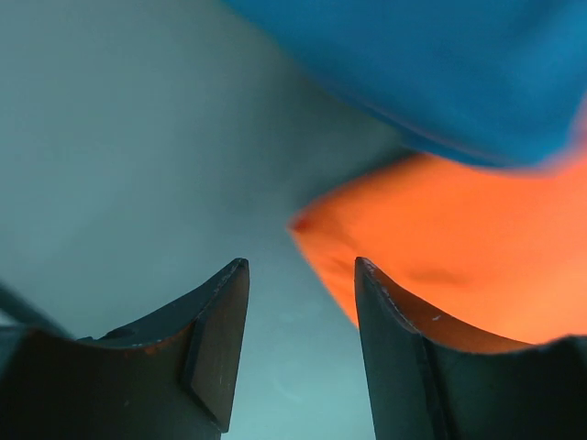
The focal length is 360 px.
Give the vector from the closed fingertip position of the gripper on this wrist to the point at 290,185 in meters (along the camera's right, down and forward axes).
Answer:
(-0.005, -0.036, 0.020)

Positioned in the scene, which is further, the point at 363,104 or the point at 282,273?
the point at 282,273

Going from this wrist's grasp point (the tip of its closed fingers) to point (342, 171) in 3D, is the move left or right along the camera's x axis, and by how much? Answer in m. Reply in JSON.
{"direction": "right", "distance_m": 0.020}

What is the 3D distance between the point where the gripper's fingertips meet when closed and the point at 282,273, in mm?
38

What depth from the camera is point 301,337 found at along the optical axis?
19.8 centimetres

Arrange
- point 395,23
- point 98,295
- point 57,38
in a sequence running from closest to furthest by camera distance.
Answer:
point 395,23 → point 57,38 → point 98,295

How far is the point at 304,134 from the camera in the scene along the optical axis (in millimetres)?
162

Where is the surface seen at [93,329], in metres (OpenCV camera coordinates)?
(-0.113, 0.060, 0.195)

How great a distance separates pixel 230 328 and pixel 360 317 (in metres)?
0.048

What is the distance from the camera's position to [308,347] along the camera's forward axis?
0.657 ft

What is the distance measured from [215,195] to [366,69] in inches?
3.63

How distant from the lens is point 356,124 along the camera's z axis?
160 millimetres

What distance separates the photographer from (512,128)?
11.2 centimetres

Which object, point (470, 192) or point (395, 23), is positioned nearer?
point (395, 23)

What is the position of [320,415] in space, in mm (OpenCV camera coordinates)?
(14, 119, 216)

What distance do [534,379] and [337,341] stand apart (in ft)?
0.550

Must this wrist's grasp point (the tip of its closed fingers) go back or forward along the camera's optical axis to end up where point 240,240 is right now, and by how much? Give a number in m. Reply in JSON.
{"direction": "forward", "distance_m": 0.029}

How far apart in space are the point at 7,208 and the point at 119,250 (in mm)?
56

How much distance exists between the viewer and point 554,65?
4.33 inches

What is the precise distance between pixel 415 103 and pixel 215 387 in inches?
4.01

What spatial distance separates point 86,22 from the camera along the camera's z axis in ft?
0.482

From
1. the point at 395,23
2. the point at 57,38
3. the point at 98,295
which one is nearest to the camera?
the point at 395,23

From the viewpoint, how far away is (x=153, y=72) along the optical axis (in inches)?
6.04

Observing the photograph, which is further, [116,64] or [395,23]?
[116,64]

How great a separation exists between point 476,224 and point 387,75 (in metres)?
0.098

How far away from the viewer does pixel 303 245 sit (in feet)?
0.566

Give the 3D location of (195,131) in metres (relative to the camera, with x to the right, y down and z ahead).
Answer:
(-0.046, -0.040, 0.161)
